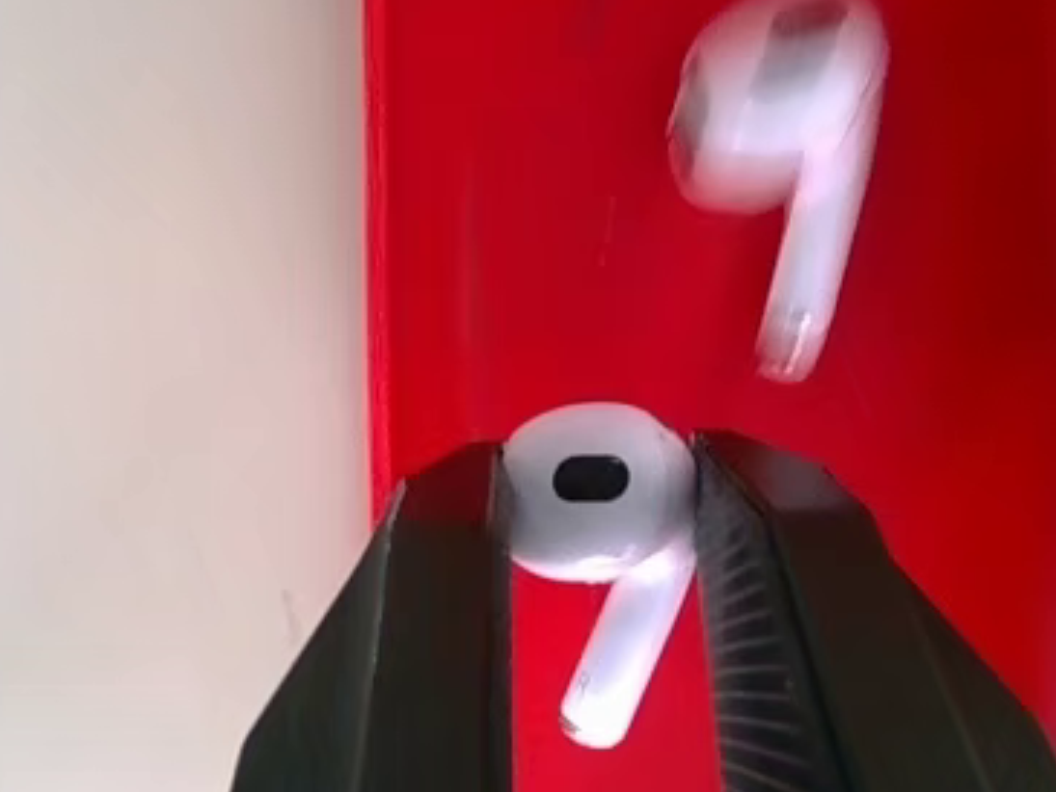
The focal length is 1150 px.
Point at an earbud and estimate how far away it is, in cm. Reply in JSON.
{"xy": [773, 122], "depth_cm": 16.7}
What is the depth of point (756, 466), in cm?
8.6
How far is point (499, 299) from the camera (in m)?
0.18
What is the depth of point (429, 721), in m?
0.06
